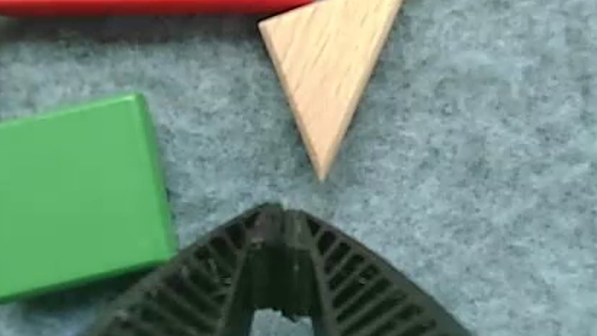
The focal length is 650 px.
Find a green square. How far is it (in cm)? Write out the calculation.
Location: (68, 181)
Opposite edges: (52, 114), (88, 280)
Apparent span = √((88 − 52)² + (280 − 114)²) = 170 px
True span ≈ 3.3 cm
Distance = focal length × true span ÷ apparent span = 650 × 3.3 ÷ 170 = 12.6 cm
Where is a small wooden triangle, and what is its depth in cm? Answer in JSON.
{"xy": [327, 42], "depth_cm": 13.1}
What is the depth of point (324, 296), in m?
0.099
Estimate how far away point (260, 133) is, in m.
0.139
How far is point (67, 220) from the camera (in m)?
0.127
